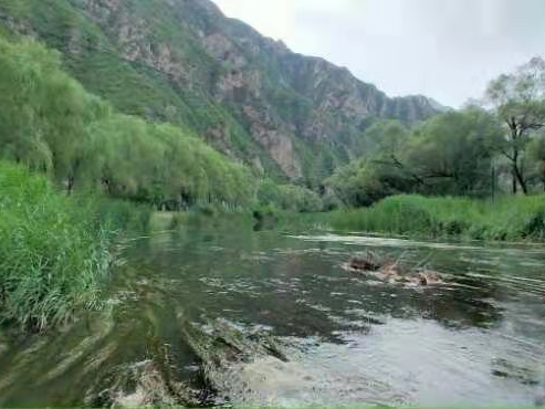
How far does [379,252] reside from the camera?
21.2m

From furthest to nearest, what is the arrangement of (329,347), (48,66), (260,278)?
(48,66) > (260,278) > (329,347)

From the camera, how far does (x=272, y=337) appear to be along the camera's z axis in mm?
7457

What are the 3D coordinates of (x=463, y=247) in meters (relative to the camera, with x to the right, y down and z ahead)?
(8.87, 1.98, 24.88)

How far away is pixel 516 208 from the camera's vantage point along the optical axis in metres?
30.4

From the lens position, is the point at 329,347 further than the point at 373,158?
No

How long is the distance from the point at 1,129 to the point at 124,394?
20.5m

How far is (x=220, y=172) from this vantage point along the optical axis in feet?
243

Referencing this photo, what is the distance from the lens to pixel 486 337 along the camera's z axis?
24.4 feet

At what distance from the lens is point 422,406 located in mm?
4866

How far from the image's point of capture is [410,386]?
18.0ft

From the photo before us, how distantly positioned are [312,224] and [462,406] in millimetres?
55543

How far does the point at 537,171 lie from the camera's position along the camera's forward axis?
5203 cm

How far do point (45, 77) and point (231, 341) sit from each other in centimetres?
2451

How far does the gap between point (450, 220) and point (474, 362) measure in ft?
97.7

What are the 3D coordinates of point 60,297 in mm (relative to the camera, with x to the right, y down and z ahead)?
(-2978, 1318, 7985)

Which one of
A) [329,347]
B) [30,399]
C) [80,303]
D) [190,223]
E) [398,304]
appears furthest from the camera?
[190,223]

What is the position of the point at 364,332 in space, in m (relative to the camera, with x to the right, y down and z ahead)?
(1.34, 1.85, 7.90)

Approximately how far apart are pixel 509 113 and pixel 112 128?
3406cm

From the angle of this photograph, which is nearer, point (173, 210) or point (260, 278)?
point (260, 278)

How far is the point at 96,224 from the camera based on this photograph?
16.1 meters

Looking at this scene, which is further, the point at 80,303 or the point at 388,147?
the point at 388,147

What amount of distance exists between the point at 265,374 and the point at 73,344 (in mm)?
2620
